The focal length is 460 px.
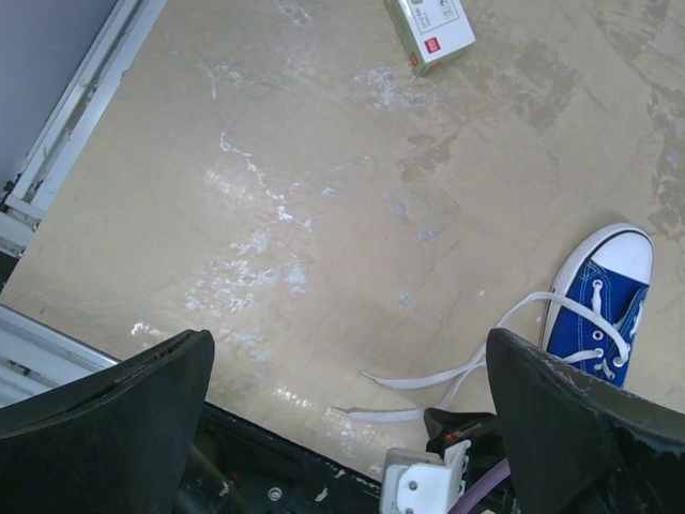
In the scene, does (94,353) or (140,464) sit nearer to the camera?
(140,464)

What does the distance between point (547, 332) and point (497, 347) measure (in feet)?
1.231

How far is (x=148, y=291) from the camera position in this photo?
17.68 inches

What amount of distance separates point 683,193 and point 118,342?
0.617 metres

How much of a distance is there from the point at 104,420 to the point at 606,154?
1.746 feet

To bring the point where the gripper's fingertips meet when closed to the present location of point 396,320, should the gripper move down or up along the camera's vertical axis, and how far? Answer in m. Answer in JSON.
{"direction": "down", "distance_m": 0.039}

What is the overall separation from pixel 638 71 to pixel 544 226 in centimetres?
20.2

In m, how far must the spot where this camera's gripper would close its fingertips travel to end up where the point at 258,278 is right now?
0.320

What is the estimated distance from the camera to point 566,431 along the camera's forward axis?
8.6 cm

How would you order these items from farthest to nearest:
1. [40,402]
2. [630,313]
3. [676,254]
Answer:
[676,254] > [630,313] > [40,402]

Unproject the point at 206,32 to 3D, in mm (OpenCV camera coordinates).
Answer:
(-128, -212, 444)

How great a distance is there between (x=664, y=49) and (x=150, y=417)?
1.992 feet

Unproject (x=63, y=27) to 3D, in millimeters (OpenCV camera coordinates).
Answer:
(-247, -204, 423)

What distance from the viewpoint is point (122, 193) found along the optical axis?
444 mm

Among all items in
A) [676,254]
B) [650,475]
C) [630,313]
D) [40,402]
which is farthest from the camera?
[676,254]

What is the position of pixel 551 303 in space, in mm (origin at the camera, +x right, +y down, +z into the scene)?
(219, 49, 467)

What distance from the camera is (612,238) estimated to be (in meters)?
0.447

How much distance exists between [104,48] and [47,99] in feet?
0.232

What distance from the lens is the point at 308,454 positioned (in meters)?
0.466

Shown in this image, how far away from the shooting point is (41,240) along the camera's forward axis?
0.440 m

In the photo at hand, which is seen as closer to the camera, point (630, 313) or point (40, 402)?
point (40, 402)

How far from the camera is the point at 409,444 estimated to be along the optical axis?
18.74 inches

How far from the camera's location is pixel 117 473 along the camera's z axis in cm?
9.4

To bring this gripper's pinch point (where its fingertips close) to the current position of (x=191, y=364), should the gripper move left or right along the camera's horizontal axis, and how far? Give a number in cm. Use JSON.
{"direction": "left", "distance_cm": 4.4}

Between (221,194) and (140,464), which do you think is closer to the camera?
(140,464)

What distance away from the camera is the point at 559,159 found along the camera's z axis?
18.75 inches

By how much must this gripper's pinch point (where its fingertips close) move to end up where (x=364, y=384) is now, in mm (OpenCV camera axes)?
(21, 104, 321)
